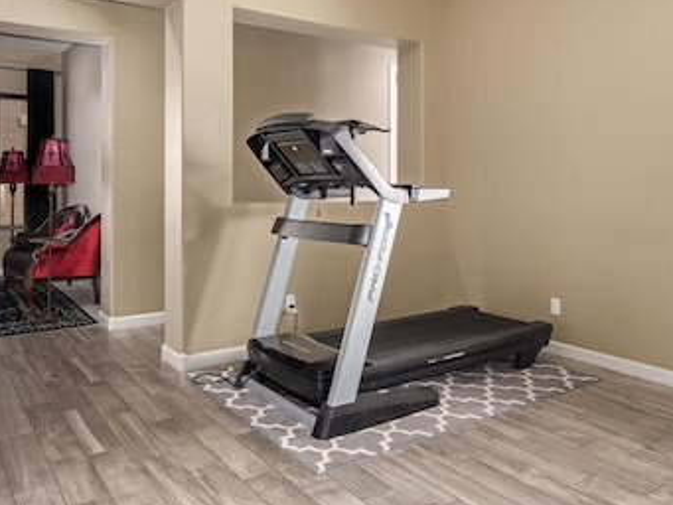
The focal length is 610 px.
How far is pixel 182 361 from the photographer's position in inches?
158

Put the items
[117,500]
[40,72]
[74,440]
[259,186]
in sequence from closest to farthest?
[117,500]
[74,440]
[259,186]
[40,72]

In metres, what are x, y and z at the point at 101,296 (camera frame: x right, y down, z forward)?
(-2.10, 0.38, 5.60)

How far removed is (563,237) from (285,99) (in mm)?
3021

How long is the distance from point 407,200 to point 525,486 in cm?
142

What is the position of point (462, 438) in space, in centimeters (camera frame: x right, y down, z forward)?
(60, 87, 300)

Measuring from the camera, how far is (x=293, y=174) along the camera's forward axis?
351cm

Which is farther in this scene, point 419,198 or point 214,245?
point 214,245

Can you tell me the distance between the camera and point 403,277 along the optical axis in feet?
16.8

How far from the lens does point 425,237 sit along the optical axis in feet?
17.0

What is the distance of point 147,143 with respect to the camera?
17.2 feet

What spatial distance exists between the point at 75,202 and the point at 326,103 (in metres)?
3.54

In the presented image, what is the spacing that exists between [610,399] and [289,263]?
1.97 m

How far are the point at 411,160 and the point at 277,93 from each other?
156 cm

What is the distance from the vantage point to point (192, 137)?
12.8ft

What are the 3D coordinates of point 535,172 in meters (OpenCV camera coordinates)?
(1.42, -0.58, 4.32)

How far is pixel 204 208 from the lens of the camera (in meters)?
4.02

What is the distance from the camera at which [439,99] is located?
5048mm

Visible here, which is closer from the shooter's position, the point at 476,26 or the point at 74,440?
the point at 74,440

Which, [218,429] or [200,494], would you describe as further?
[218,429]

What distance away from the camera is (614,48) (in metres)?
3.75

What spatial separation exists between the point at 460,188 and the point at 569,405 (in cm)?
204

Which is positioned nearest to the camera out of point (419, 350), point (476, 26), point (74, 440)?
point (74, 440)
